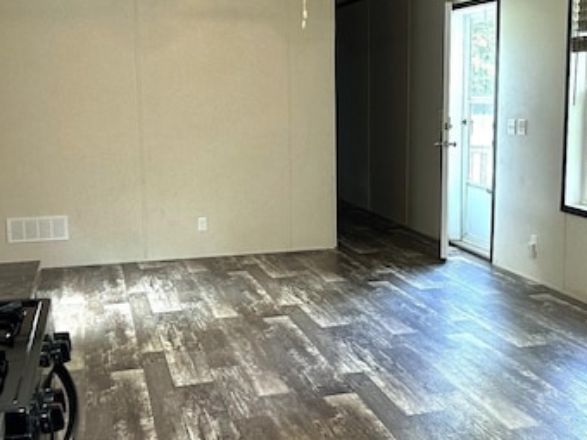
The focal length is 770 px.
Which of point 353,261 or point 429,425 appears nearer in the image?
point 429,425

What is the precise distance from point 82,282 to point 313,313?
1928 mm

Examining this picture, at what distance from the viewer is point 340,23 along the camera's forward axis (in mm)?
9367

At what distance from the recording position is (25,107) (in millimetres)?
6070

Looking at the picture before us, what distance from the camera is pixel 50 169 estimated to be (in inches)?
243

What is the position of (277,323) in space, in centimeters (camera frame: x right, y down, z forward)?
(-9, 63, 469)

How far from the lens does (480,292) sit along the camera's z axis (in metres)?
5.29

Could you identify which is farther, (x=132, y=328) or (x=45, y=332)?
(x=132, y=328)

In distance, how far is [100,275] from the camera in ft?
19.8

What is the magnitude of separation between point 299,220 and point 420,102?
5.51 ft

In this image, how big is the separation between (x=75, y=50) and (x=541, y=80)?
3.55 meters

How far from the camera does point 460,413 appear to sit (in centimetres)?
333

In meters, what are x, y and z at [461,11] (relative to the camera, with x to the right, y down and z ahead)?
(1.45, -1.80, 6.47)

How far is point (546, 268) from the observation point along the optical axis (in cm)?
537

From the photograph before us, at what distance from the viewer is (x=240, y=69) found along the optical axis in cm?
637

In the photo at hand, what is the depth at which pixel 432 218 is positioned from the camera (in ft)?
23.4

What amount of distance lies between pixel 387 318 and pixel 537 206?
1550 mm

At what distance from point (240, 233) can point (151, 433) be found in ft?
11.4

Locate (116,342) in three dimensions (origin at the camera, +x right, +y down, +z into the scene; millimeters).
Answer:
(-984, 685, 4399)

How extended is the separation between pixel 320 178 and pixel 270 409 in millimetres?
3502

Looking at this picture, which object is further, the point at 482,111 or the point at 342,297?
the point at 482,111

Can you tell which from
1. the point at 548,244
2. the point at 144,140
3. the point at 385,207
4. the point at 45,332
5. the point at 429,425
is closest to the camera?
the point at 45,332

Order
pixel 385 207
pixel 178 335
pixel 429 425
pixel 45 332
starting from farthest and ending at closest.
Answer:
1. pixel 385 207
2. pixel 178 335
3. pixel 429 425
4. pixel 45 332
